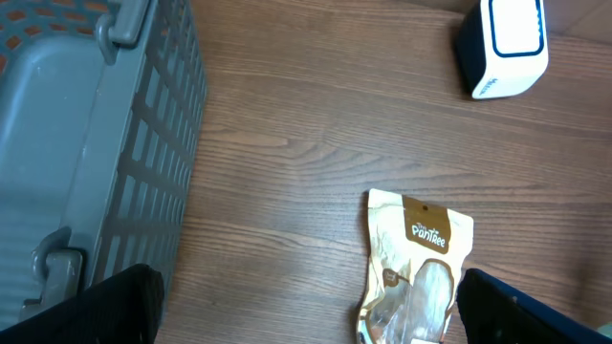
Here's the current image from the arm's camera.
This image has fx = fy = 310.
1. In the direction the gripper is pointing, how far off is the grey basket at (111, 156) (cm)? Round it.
7 centimeters
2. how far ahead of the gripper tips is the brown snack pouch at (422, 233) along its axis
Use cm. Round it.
23 centimeters
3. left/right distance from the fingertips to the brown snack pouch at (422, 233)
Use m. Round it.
0.14 meters to the right
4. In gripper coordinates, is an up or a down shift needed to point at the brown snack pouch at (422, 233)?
down
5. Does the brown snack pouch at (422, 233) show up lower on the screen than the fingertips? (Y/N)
N
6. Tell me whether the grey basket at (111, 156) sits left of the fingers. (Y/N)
Y
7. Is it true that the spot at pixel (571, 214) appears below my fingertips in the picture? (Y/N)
N
